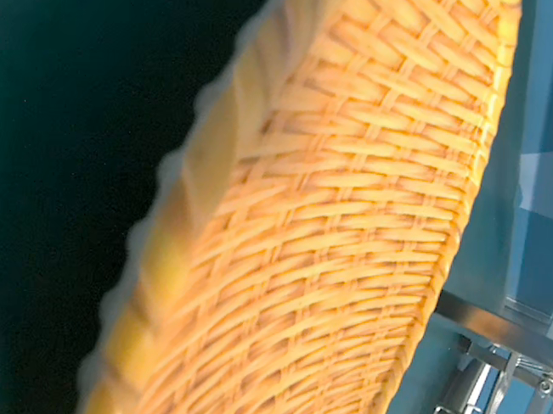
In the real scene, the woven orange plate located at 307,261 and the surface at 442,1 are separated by 6.2 cm, point to point.
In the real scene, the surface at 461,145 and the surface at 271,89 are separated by 12.6 cm, point to point.
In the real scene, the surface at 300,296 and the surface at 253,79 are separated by 7.3 cm, point to point.
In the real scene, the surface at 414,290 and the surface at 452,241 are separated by 2.4 cm, point to point.
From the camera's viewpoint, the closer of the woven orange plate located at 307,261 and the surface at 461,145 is the woven orange plate located at 307,261.
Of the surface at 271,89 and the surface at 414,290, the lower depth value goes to the surface at 271,89.
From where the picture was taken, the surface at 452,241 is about 21.6 cm away.
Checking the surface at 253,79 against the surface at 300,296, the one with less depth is the surface at 253,79.
